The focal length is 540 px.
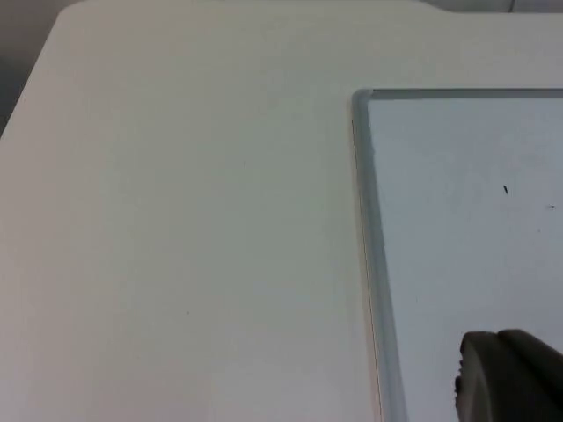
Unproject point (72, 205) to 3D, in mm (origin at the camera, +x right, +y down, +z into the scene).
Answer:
(-200, -15, 511)

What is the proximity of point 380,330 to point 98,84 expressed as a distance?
16.82 inches

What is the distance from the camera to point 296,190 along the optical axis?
1.724 feet

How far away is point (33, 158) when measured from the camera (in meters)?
0.549

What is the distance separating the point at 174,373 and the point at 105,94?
0.351 metres

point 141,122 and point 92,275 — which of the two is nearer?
point 92,275

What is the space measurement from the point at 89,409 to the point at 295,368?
0.497 ft

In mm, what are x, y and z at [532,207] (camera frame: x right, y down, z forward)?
(231, -12, 509)

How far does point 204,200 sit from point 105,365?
0.177 meters

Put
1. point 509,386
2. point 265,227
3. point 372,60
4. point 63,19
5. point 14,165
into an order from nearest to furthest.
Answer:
point 509,386 < point 265,227 < point 14,165 < point 372,60 < point 63,19

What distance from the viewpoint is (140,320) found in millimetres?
436

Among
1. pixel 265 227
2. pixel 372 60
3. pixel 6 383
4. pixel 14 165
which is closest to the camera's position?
pixel 6 383

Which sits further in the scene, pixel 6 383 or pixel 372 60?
pixel 372 60

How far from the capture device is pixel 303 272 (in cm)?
46.5

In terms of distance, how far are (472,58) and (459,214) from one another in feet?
0.842

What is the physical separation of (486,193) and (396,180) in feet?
0.278

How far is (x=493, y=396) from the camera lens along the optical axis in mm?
93

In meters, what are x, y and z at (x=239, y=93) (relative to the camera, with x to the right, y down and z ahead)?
(-0.052, -0.146, 0.619)

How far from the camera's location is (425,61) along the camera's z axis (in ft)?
2.160

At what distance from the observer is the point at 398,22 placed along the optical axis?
2.341ft

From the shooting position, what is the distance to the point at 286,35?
0.694m

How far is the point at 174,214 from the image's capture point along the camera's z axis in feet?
1.656

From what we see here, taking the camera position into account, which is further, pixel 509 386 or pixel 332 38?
pixel 332 38
